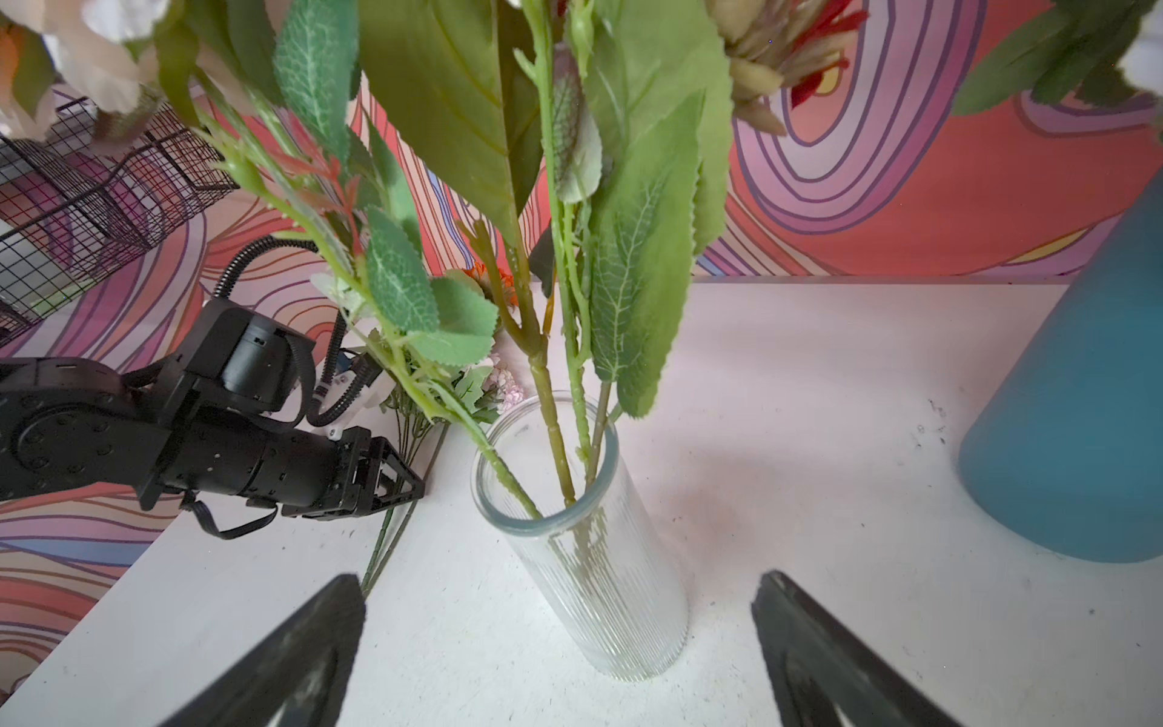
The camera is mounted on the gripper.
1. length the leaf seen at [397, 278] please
0.035 m end to end.
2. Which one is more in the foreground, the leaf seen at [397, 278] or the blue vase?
The closer one is the leaf.
